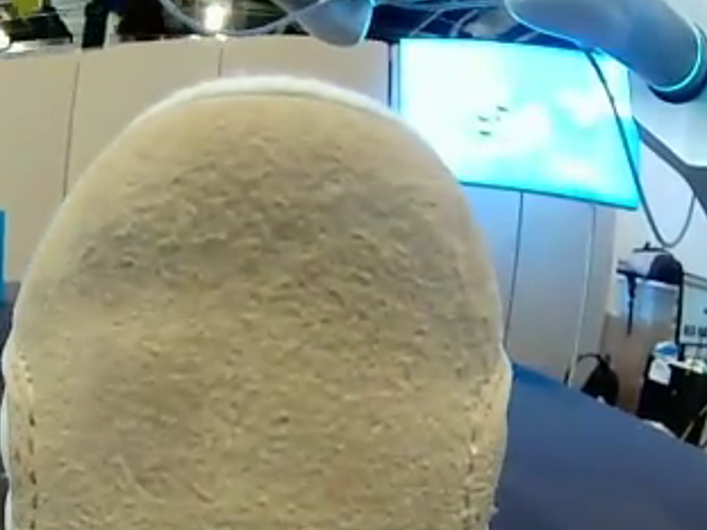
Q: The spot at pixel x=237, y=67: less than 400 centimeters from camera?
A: yes
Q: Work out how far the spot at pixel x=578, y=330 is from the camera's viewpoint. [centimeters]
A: 216.7 centimeters
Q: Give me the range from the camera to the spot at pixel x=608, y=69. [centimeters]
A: 171.1 centimeters
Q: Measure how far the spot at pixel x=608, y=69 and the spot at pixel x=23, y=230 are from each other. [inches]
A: 113.1 inches
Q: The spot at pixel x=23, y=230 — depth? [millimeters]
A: 2074 millimeters
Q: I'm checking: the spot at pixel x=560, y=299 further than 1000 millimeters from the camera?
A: yes
